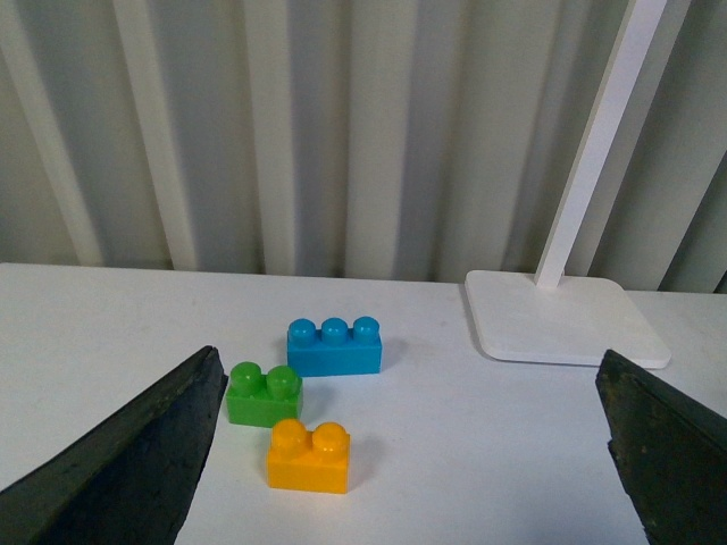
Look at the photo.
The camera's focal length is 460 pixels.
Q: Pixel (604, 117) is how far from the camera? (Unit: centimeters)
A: 47.9cm.
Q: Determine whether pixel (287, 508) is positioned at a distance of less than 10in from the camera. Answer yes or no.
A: no
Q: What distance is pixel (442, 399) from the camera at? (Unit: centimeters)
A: I'd estimate 46.3cm.
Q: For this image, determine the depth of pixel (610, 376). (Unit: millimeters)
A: 93mm, roughly.
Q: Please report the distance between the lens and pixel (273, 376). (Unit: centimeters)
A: Pixel (273, 376) sits about 39.5cm away.
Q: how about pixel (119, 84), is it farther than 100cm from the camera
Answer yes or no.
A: no
